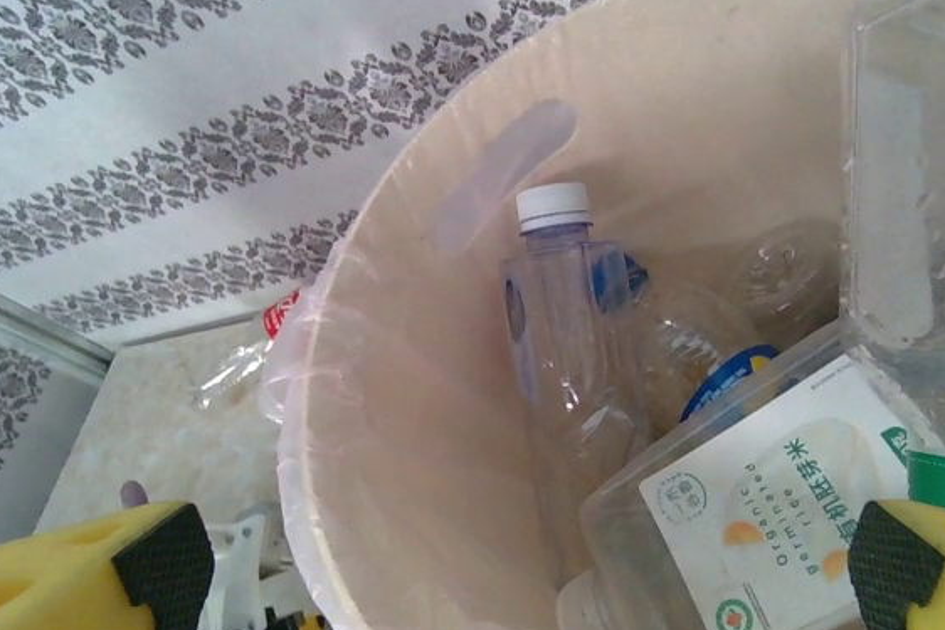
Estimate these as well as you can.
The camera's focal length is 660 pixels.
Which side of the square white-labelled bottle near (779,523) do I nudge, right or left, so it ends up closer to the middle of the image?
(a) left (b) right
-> b
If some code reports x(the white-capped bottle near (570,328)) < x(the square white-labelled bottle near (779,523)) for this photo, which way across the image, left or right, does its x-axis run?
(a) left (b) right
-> b
